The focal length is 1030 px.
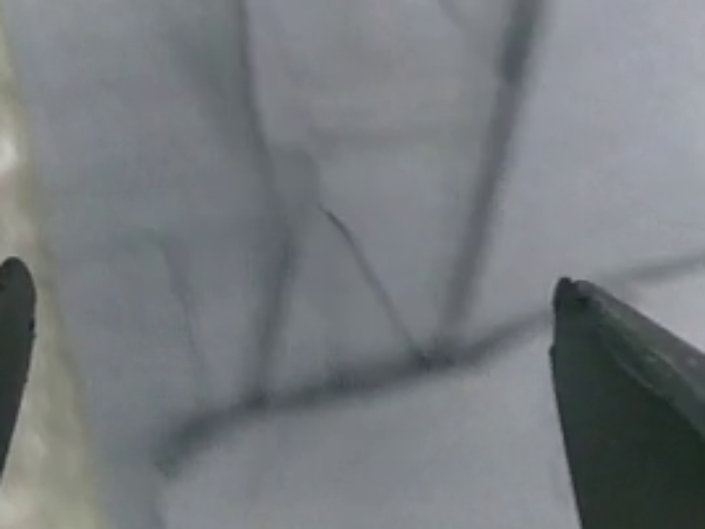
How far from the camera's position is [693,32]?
0.331 meters

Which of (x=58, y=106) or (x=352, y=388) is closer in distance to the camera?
(x=58, y=106)

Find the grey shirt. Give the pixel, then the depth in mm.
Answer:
(412, 11), 290 mm

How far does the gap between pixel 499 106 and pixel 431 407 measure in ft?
0.302

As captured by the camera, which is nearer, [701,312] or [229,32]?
[229,32]

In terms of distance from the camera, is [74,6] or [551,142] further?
[551,142]

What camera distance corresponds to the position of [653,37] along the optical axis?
0.324 meters

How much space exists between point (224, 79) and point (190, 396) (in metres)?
0.087

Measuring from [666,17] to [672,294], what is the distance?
0.091 meters

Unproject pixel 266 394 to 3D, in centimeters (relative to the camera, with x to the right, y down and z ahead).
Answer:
(-2.4, 3.6, 29.1)

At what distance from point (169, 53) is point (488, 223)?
108 millimetres

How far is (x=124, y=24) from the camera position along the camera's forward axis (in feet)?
0.857

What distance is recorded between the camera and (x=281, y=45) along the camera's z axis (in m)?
0.278

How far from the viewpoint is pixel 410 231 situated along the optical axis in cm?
30.1

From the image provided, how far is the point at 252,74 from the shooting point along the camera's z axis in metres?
0.277

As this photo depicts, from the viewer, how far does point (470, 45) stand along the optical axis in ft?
0.979

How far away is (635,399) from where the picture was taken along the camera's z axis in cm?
11.0

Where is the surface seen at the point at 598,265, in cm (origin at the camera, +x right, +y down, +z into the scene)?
(7.8, 0.0, 32.9)
